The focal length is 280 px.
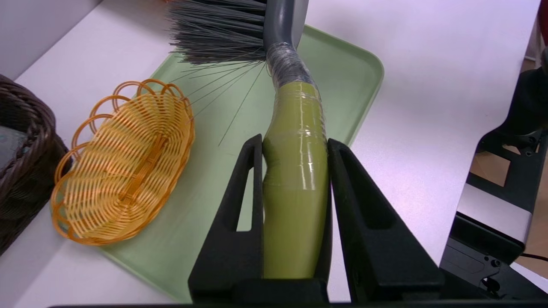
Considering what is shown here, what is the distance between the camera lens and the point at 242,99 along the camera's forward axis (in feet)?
1.199

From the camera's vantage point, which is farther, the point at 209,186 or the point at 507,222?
the point at 507,222

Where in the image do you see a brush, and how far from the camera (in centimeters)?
(295, 179), 10.8 centimeters

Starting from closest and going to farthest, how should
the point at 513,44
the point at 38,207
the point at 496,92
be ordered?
the point at 38,207 → the point at 496,92 → the point at 513,44

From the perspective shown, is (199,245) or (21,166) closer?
(21,166)

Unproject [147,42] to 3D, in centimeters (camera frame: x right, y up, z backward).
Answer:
(-18.3, 16.4, -39.9)

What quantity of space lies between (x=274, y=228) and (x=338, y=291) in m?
0.222

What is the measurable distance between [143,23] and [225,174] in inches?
10.92

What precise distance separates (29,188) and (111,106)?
0.137 meters

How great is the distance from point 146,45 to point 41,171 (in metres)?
0.225

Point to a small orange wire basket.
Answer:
[124,167]

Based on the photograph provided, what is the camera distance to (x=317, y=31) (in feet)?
1.327

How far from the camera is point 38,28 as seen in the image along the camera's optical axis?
0.368 meters

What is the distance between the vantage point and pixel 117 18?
1.370 feet

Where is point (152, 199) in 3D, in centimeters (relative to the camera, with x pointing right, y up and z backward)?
(-13.0, -4.7, -29.6)

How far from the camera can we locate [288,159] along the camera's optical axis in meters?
0.112

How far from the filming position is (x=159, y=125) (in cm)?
33.1

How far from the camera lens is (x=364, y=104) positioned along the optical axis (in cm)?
36.4

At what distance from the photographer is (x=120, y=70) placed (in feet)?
1.249
